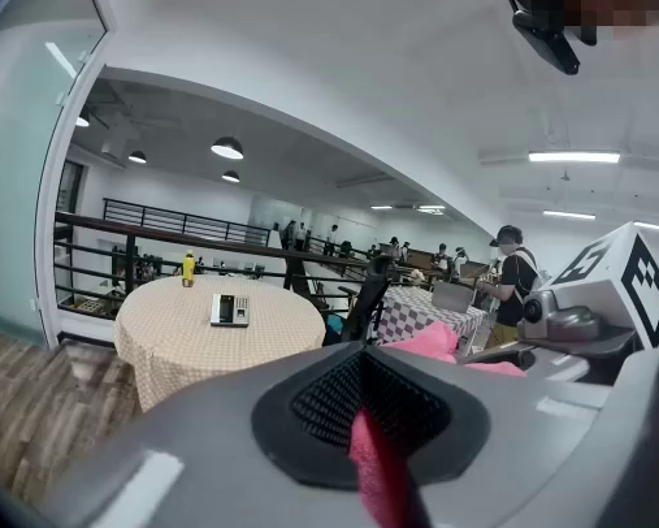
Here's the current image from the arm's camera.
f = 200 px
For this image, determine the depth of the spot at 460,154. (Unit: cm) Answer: 356 centimetres.
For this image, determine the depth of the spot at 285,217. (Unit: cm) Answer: 987 centimetres.
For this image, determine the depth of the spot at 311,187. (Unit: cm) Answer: 899 centimetres.
